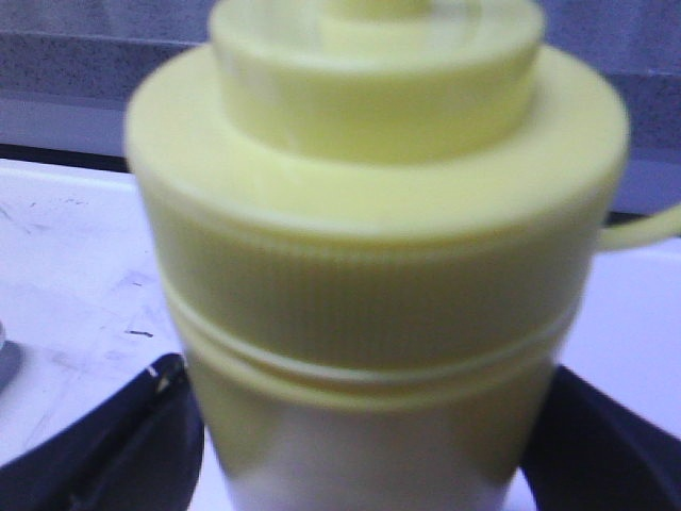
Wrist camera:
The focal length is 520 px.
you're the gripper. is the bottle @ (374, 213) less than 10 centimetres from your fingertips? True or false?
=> true
